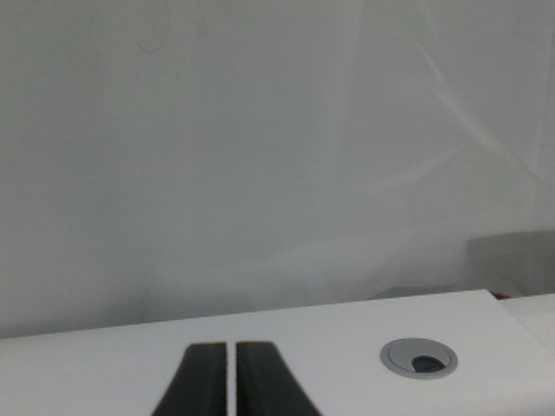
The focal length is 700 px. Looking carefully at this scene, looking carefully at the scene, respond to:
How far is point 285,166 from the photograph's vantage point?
2.037 feet

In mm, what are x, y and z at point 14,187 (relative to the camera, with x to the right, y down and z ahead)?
(-215, -17, 553)

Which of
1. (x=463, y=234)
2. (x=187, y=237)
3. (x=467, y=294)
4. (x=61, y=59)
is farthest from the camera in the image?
(x=463, y=234)

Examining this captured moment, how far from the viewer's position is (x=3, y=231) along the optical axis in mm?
562

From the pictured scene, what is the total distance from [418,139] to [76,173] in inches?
12.13

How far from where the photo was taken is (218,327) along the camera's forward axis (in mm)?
598

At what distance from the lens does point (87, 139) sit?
0.558m

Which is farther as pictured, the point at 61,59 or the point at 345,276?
the point at 345,276

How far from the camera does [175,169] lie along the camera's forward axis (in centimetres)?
58.9

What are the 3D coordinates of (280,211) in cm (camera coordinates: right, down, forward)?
(0.3, 0.3, 63.4)

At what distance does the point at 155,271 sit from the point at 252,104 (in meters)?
0.171

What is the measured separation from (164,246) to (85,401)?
0.532 feet

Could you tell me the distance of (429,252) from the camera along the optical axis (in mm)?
698

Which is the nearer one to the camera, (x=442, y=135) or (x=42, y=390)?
(x=42, y=390)

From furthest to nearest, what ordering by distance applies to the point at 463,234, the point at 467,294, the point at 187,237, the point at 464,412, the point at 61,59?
the point at 463,234 > the point at 467,294 > the point at 187,237 > the point at 61,59 > the point at 464,412

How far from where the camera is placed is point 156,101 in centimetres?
56.4

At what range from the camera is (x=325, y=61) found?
599 mm

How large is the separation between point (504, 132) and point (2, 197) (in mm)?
457

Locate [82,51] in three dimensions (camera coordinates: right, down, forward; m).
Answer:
(-0.152, -0.122, 0.533)

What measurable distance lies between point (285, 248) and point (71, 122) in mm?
225

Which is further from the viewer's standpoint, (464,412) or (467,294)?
(467,294)

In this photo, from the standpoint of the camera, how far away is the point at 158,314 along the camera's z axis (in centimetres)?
63.2

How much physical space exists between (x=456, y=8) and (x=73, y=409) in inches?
17.86
